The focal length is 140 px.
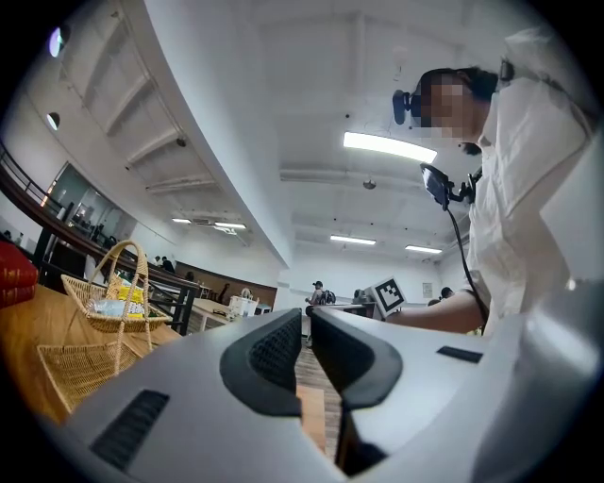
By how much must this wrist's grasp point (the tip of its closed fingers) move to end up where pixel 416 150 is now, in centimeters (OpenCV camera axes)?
(138.9, -117.6, 121.5)

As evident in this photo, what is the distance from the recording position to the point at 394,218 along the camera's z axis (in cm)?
349.7

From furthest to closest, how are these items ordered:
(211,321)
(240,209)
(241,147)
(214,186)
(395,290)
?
(214,186), (211,321), (240,209), (241,147), (395,290)

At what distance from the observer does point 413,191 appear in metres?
2.51

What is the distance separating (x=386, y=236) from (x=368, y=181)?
2896mm

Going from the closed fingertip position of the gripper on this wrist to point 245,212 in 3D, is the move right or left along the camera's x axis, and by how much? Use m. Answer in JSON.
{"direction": "left", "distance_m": 0.893}

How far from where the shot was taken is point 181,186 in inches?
133.56

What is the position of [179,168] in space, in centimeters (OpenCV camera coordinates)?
(-354.8, -206.5, 305.1)

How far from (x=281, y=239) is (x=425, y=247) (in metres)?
4.14

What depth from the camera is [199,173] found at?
3187 millimetres

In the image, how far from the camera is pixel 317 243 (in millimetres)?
5086

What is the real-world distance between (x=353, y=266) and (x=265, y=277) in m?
3.05

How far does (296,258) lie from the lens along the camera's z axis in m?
4.90

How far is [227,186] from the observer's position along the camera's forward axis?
156.9cm

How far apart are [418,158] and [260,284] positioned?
17.013ft

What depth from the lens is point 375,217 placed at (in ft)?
11.91

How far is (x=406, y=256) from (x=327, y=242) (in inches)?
118.83

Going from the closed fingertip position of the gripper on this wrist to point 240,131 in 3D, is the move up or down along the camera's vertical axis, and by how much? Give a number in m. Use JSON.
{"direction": "up", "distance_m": 1.428}

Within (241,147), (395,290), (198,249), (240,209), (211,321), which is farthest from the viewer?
(198,249)

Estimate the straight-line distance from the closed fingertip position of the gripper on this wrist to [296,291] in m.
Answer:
4.65

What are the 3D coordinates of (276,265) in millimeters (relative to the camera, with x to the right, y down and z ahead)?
(-998, 892, 4972)

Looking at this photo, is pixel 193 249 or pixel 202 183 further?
pixel 193 249

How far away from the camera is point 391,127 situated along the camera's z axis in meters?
1.76

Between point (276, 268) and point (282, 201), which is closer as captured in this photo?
point (282, 201)

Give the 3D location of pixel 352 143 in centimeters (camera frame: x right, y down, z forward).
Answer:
(58.5, -117.5, 149.1)

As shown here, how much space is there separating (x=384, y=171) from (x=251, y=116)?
256.3cm
